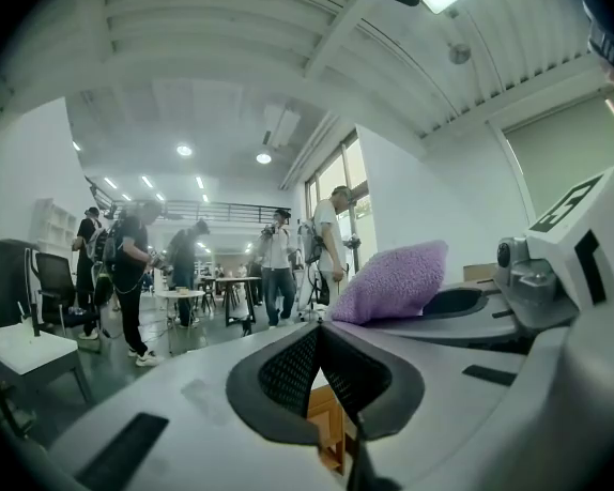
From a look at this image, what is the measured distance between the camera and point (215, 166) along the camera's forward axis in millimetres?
4934

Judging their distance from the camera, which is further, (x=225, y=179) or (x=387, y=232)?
(x=225, y=179)

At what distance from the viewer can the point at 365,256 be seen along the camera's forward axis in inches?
133.52

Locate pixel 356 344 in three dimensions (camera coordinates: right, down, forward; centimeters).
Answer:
(2.5, 5.2, 7.3)

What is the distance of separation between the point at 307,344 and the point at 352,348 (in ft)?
0.098

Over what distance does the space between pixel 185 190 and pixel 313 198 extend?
14.751 feet

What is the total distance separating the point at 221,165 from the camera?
501.8cm

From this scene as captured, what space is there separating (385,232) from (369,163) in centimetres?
143.2

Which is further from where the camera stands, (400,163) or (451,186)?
(400,163)

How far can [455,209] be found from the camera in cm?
153.6

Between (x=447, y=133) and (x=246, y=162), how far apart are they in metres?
5.655

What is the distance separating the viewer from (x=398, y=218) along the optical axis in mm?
2336

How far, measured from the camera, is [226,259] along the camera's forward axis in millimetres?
5008

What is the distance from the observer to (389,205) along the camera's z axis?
2473 mm

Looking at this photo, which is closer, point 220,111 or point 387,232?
point 387,232

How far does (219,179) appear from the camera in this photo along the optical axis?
534.1cm

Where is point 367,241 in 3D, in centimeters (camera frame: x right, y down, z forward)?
(129.9, -9.1, 333.1)

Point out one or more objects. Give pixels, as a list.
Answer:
- cloth [393, 281]
